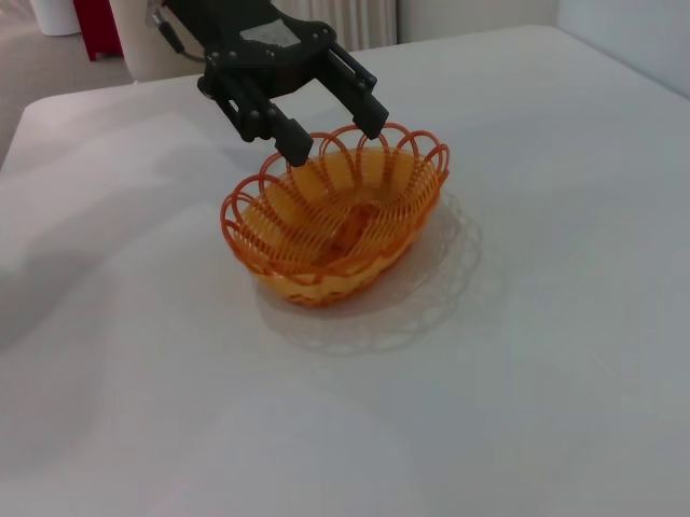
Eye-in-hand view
Need depth of the spot at pixel (605, 469) from the camera.
27.8 centimetres

For this image, determine the depth of the spot at pixel (530, 308).
36.5 centimetres

basket visible? Reply YES or NO.
YES

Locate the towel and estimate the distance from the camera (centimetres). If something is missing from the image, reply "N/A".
N/A

